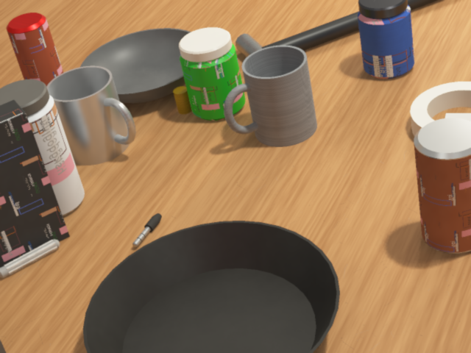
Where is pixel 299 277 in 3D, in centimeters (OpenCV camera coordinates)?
(6.3, 9.9, 94.7)

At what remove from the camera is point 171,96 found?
130.5 centimetres

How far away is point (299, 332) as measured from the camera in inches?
35.41

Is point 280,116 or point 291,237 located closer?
point 291,237

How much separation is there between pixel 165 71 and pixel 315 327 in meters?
0.565

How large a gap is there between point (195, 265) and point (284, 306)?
11.2 centimetres

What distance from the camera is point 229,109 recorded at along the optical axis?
44.51 inches

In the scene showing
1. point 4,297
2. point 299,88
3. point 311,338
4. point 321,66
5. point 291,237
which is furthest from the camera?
point 321,66

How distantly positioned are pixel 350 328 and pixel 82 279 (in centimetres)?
29.8

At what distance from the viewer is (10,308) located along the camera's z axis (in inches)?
39.67

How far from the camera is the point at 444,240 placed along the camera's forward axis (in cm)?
94.3

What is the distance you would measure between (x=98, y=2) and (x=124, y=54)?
251 mm

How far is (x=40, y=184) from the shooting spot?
40.98 inches

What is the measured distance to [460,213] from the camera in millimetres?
920

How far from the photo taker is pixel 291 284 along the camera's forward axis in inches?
37.61

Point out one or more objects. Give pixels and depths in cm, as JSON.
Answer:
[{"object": "cap", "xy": [182, 100], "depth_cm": 124.9}]

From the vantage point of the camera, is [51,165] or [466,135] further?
[51,165]

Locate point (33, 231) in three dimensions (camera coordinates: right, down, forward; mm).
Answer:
(-221, 60, 1062)
